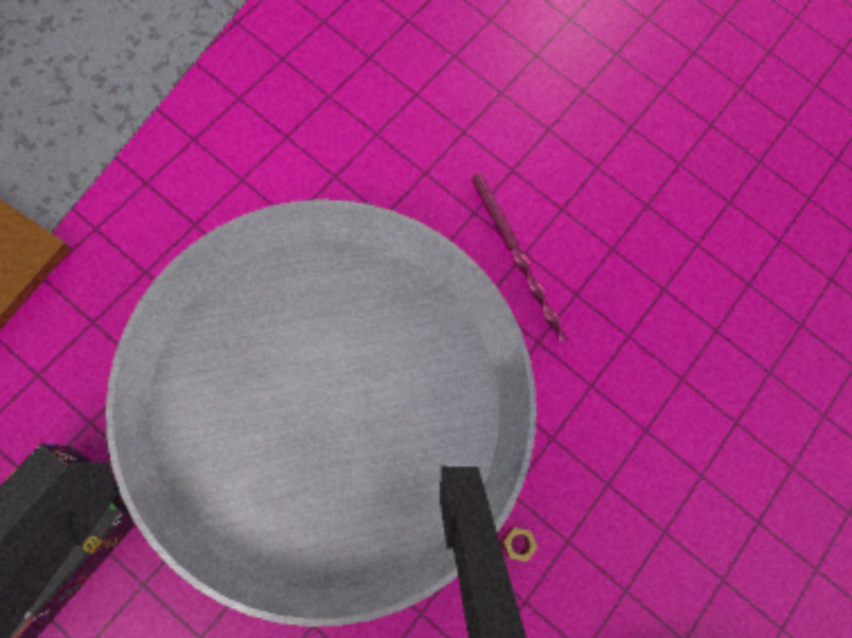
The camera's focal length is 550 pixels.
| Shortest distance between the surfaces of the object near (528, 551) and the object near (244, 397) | 1.1 centimetres |
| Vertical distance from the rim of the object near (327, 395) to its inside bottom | 1.8 centimetres |
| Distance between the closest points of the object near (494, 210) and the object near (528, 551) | 6.5 centimetres |
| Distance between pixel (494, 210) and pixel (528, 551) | 12.0 centimetres |
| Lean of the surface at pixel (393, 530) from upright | 90° |
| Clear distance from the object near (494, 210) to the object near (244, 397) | 2.2 centimetres |
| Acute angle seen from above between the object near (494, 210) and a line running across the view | 64° |
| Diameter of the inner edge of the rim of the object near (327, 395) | 12.5 centimetres |
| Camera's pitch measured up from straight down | 18° |
